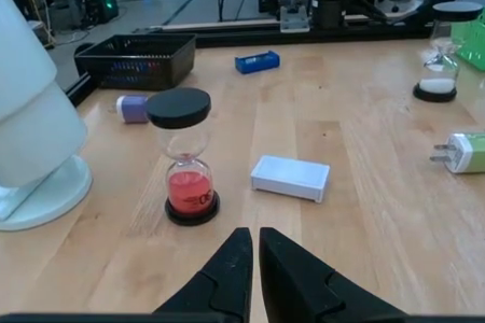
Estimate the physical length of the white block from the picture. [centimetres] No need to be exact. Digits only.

6

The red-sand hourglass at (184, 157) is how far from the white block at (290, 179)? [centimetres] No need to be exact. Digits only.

9

